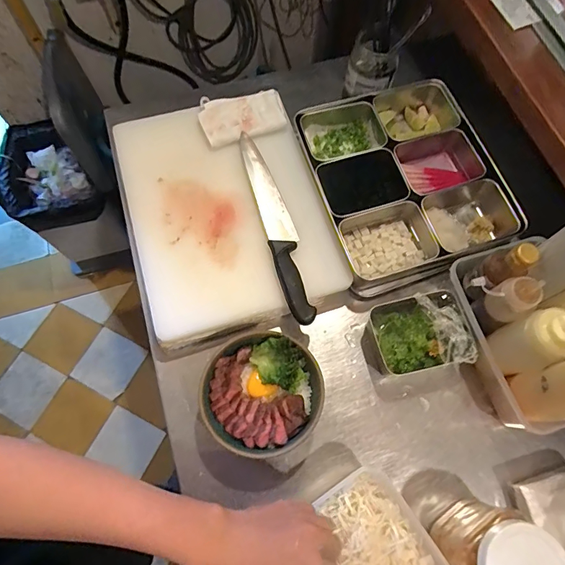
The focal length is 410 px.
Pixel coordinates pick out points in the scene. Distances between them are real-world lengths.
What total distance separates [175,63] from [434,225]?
111.0 cm

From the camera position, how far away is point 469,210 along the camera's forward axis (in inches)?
29.10

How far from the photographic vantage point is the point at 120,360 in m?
1.517

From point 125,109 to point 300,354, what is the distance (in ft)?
2.086

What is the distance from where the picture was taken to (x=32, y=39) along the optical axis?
1105 mm

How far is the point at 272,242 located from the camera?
24.62 inches

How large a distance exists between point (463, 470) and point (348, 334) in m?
0.245

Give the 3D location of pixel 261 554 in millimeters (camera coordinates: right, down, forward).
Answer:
(-19, 254, 381)

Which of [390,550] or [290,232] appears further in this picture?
[290,232]

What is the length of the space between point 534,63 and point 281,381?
0.620 meters

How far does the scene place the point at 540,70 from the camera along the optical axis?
0.630 metres

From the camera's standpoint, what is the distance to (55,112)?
0.948 metres

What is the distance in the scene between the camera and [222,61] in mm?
1415

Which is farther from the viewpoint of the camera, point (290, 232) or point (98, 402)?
point (98, 402)

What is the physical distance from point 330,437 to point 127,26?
4.083 feet

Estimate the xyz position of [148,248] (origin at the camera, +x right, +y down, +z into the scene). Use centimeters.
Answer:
(-21.0, -5.4, 64.0)

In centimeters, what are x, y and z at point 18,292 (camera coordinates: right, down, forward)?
(-106.3, 4.2, 164.1)

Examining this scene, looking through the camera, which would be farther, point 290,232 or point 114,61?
point 114,61

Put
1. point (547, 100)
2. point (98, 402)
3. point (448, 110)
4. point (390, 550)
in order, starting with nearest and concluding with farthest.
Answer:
point (390, 550)
point (547, 100)
point (448, 110)
point (98, 402)

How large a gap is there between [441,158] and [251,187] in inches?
14.47

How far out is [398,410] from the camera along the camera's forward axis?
60.0 centimetres

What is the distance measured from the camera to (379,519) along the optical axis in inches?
19.29

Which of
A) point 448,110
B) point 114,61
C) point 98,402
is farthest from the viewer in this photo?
point 98,402
